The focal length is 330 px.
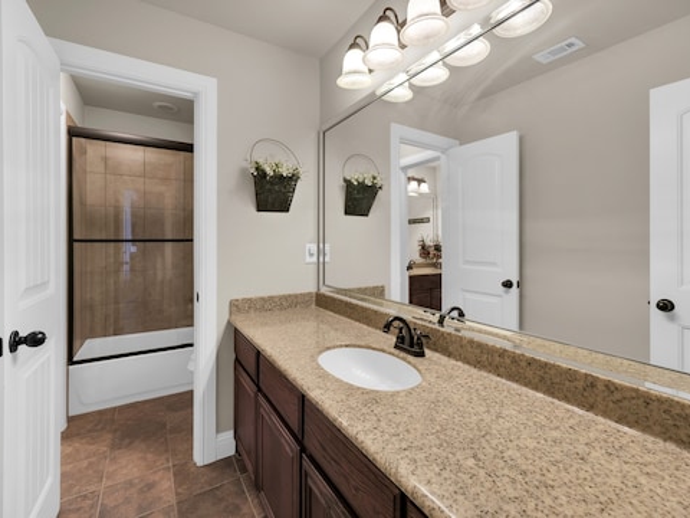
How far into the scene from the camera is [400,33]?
132 cm

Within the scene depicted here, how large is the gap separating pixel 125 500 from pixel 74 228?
81.9 inches

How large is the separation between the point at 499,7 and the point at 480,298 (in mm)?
923

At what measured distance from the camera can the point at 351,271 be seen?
1.88 m

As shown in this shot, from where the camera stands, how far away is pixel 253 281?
6.38 ft

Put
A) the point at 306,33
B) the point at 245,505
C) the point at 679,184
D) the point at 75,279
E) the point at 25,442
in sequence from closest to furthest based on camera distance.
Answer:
1. the point at 679,184
2. the point at 25,442
3. the point at 245,505
4. the point at 306,33
5. the point at 75,279

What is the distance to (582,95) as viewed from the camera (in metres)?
0.85

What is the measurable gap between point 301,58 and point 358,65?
638 millimetres

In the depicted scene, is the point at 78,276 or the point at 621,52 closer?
the point at 621,52

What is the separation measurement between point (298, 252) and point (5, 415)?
1.40 m

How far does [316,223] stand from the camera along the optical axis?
2.14m

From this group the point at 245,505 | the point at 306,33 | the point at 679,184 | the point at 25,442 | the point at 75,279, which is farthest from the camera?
the point at 75,279

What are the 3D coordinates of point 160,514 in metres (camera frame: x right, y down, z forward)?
(-0.81, 1.13, 1.48)

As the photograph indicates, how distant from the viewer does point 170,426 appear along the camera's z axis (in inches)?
87.4

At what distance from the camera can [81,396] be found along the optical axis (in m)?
2.36

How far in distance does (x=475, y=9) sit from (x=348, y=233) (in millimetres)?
1139

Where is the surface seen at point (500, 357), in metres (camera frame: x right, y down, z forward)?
(0.47, 0.30, 1.01)

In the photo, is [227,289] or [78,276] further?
[78,276]

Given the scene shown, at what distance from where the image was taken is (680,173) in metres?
0.69

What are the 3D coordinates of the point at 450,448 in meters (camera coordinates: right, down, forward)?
(0.21, 0.37, 0.65)

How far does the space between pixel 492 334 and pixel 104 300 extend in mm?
3076

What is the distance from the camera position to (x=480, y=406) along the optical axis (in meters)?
0.83
